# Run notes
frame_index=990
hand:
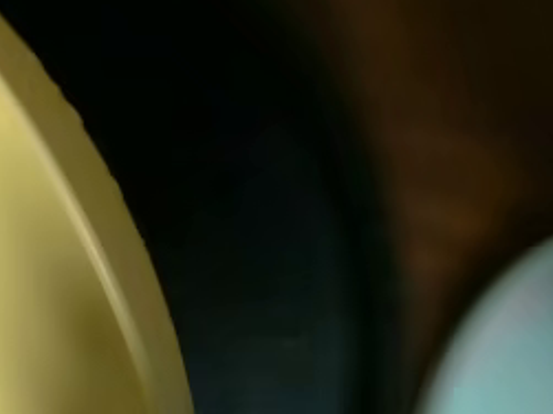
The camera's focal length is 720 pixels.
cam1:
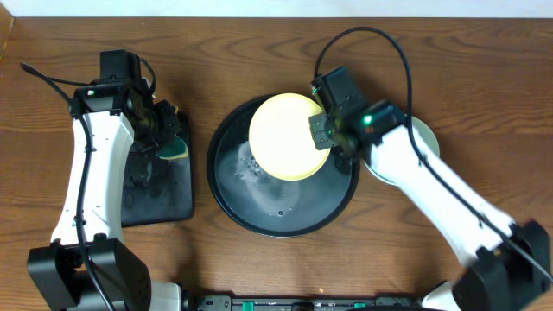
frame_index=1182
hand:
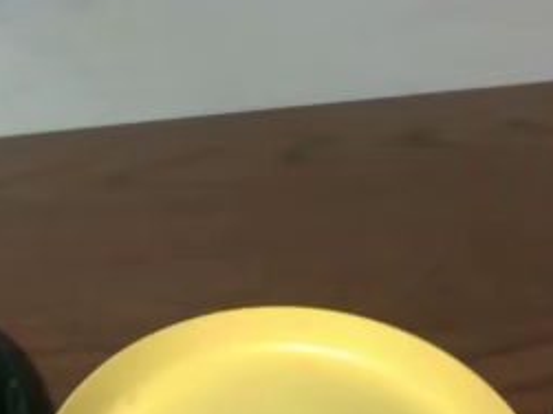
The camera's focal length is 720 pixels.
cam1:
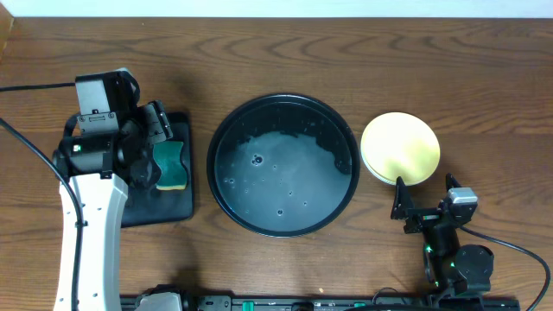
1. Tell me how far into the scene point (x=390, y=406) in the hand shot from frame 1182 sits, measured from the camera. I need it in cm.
Roughly 31.4 centimetres from the viewpoint.
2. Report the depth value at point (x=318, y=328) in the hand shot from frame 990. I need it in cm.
Close to 25.7 centimetres.
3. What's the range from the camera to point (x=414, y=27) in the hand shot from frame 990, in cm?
Roughly 28.0 centimetres.
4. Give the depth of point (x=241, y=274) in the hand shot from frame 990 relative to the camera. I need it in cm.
Close to 25.5 centimetres.
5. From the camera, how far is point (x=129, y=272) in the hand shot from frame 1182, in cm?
Looks like 42.9 centimetres.
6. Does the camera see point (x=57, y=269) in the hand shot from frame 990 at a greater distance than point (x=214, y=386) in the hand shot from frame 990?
No.
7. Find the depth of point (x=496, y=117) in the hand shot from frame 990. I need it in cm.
Depth: 28.2 centimetres.
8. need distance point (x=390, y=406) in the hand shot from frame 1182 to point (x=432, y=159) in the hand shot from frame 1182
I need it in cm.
Best guess: 24.8 centimetres.
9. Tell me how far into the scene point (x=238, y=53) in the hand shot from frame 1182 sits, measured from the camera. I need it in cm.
Maybe 59.4 centimetres.
